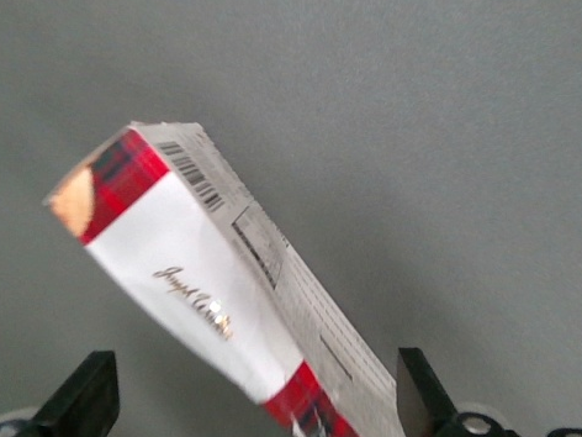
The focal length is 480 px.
Prompt: Estimate depth: pixel (403, 301). Report lengths in inches. Return JSON.
Response: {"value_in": 9.3}

Prompt: Determine whether pixel (387, 251) is positioned farther from the camera than the red cookie box near (225, 304). Return JSON.
Response: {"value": true}

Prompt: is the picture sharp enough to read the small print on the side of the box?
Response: no, the image is too soft and grainy to make out the small print.

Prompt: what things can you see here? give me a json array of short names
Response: ["red and white tartan box", "left black gripper finger", "right black gripper finger", "plain grey surface"]

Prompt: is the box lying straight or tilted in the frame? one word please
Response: tilted

